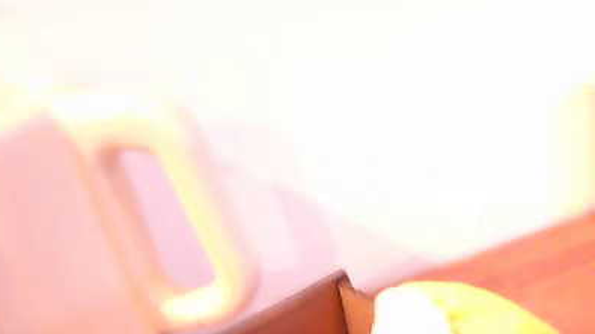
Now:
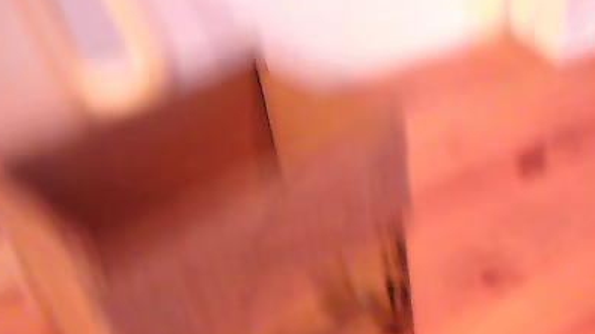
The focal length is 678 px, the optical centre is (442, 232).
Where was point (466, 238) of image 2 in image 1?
out of view
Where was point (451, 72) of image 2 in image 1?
[539, 260]
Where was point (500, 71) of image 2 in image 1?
[592, 257]
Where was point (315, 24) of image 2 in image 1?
[401, 219]
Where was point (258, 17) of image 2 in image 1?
[345, 215]
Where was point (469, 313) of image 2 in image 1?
out of view
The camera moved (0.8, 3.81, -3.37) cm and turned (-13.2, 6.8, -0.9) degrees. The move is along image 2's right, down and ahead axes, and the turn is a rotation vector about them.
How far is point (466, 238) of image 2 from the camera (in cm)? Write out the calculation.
Match in image 1: out of view, so can't triangulate
Estimated depth ≈ 50.9 cm
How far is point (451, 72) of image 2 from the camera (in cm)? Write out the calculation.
Match in image 1: (539, 260)
Lens distortion: small
Corrected for the turn = (539, 260) rotated by (13.2, -6.8, 0.9) degrees = (459, 103)
Disparity in y = 103 − 72 = 31 px
Pixels from centre = 103 − 232 = -129 px
Depth = (focal length × move down − pixels from centre × move ahead) ÷ disparity = (678 × 3.81 − (-129) × (-3.37)) ÷ 31 = (2583.18 − 434.73) ÷ 31 = 2148.45 ÷ 31 = 69.3 cm
